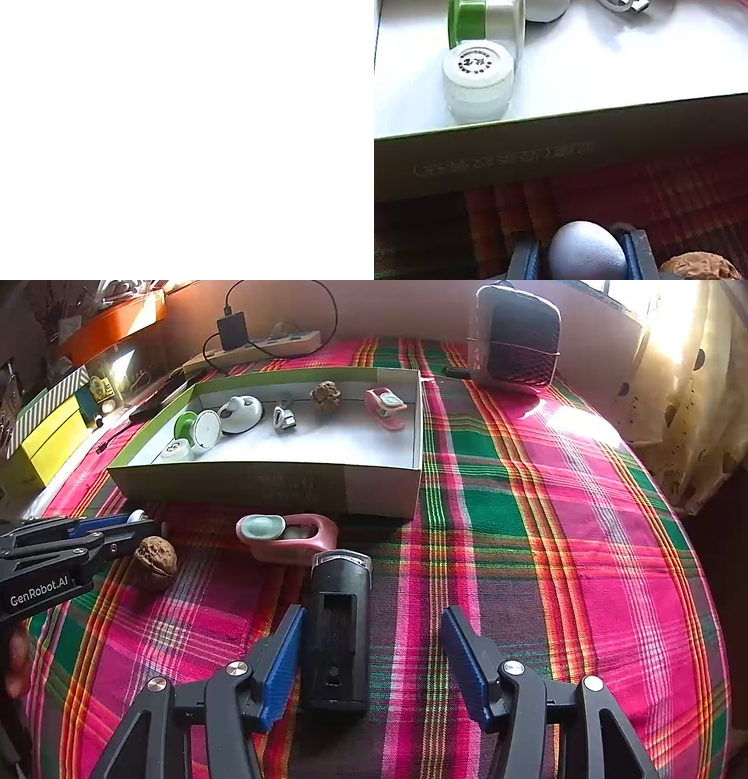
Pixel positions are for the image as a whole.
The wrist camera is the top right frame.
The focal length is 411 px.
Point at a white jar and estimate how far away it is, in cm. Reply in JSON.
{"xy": [477, 83], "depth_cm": 13.9}
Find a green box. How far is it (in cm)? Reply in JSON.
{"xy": [581, 147], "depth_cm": 13.2}
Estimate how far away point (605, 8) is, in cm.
20.7
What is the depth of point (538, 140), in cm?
12.2
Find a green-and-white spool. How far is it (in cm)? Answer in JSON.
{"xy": [487, 17], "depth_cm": 15.5}
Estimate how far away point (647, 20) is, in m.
0.206
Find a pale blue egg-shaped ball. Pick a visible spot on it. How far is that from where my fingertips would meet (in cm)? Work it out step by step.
Where the fingertips would meet: pixel (579, 245), depth ≈ 13.1 cm
Pale blue egg-shaped ball: pixel (588, 264), depth ≈ 10.5 cm
Ahead = object depth - fingertip depth = 10.5 - 13.1 = -2.6 cm
Right of the fingertips ≈ 0.3 cm
Down from the fingertips ≈ -0.1 cm
Distance = √(ahead² + right² + down²) = √((-2.6)² + 0.3² + (-0.1)²) = 2.6 cm
